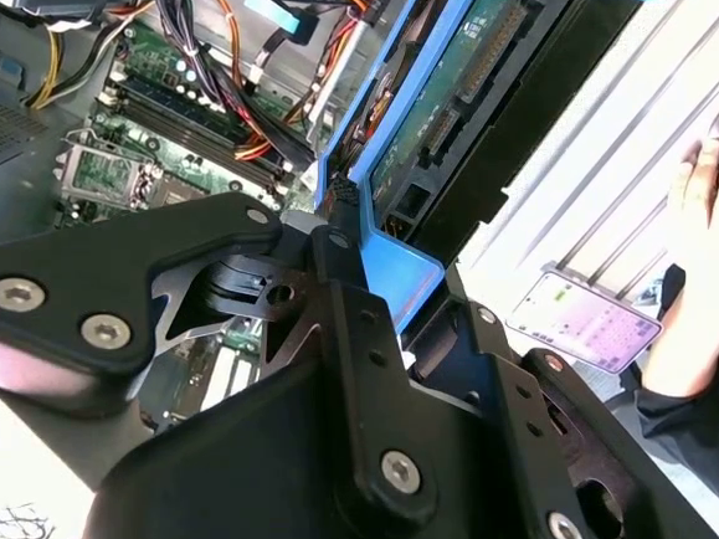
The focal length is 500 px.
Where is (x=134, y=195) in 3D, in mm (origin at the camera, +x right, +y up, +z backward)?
(-194, 64, -419)

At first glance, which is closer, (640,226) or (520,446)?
(520,446)

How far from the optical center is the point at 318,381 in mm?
78

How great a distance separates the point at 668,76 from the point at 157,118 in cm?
41.9

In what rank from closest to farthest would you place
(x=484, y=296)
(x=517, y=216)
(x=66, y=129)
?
(x=66, y=129), (x=517, y=216), (x=484, y=296)

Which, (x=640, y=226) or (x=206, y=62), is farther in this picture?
(x=640, y=226)

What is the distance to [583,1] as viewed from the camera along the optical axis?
0.333ft

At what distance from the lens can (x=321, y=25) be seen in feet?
1.234

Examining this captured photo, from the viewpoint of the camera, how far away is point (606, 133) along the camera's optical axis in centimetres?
43.0

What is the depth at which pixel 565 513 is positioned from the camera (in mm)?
69

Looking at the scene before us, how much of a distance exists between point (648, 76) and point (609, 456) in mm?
416

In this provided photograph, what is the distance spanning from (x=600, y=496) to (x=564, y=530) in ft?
0.111

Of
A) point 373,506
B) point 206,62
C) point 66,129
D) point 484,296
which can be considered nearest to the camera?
point 373,506

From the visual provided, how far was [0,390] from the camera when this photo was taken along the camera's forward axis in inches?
2.41

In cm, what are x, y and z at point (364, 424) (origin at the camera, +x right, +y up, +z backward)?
(0.1, -2.1, -6.7)

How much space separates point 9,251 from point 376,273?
0.082 meters

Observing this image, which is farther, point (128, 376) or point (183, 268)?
point (183, 268)

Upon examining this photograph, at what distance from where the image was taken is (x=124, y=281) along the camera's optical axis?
7.4cm

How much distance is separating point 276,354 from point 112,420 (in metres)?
0.043

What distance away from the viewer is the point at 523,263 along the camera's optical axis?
0.489 m

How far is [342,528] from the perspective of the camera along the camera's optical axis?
0.059 metres

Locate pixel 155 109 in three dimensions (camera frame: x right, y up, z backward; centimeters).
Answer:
(-16.0, 12.5, -38.1)

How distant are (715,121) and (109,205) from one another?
53.0 cm
